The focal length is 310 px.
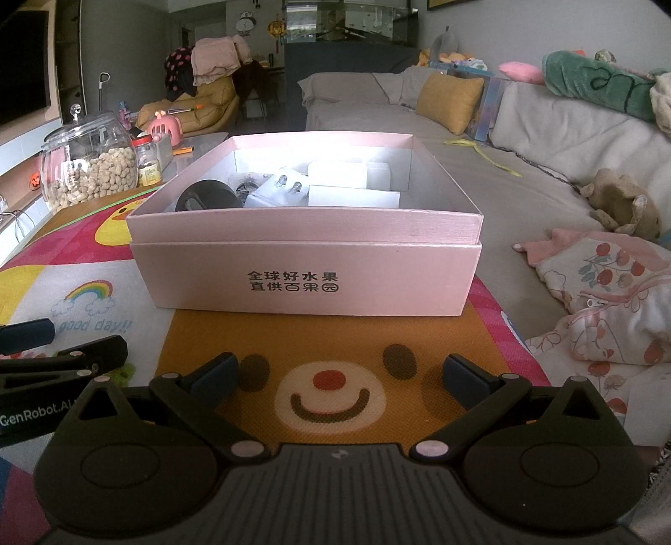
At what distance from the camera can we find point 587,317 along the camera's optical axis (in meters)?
0.207

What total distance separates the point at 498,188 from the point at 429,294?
514 millimetres

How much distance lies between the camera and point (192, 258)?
0.158m

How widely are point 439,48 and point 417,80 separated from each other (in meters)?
0.287

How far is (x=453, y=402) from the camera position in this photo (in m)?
0.136

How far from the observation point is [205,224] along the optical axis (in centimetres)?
14.7

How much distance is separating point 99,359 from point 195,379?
8.7 centimetres

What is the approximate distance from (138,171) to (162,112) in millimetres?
581

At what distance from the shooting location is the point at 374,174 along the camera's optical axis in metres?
0.297

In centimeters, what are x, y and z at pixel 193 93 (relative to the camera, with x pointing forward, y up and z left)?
(192.9, 147.9, 113.7)

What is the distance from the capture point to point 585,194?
1.690ft

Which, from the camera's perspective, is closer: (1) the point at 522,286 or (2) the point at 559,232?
(1) the point at 522,286

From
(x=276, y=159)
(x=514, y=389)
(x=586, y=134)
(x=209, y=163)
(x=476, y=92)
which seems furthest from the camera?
(x=476, y=92)

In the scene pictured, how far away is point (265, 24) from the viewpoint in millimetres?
3759

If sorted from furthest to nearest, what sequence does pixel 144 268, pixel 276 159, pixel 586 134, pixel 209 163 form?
1. pixel 586 134
2. pixel 276 159
3. pixel 209 163
4. pixel 144 268

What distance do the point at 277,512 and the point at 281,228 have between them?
12.7 centimetres

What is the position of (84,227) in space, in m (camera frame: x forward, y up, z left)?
(0.285, 0.068, 0.311)

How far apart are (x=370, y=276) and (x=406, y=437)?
0.082 metres

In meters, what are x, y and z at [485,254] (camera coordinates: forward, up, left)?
(0.373, 0.036, -0.189)

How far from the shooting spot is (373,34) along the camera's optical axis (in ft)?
5.766

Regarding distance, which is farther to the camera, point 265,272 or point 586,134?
point 586,134

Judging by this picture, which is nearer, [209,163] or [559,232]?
[209,163]

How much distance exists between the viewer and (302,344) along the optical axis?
165mm
